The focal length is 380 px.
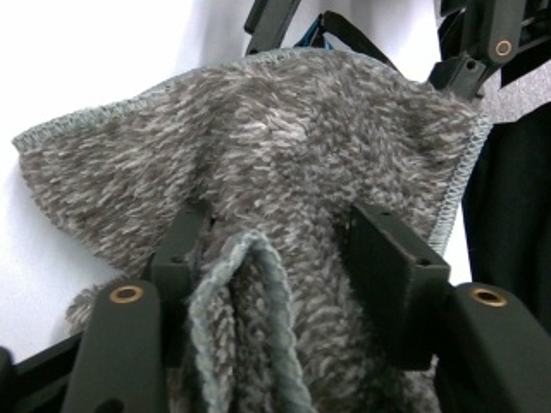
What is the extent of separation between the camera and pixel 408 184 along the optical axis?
11.2 cm

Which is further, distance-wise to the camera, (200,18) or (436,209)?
(200,18)

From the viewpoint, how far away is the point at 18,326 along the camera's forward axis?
11.3 cm

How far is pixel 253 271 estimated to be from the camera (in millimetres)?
80

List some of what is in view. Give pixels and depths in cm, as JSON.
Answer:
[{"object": "grey fluffy towel", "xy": [272, 147], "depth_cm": 10.5}]

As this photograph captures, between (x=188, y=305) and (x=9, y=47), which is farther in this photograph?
(x=9, y=47)

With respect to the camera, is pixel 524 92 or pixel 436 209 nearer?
pixel 436 209

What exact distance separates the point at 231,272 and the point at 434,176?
0.073 m

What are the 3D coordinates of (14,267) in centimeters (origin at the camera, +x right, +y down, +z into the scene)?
(-8.7, 2.0, 11.8)

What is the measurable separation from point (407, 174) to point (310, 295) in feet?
0.178

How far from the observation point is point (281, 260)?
8.2 cm

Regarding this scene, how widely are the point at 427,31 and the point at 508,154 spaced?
0.164 m

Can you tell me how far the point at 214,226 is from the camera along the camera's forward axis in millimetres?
88

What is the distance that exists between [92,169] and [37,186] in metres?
0.022

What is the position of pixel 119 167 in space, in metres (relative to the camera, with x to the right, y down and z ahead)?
(-0.042, -0.010, 0.098)

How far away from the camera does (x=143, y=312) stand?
6.0cm

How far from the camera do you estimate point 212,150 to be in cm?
10.4

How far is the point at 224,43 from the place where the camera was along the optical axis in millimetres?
180
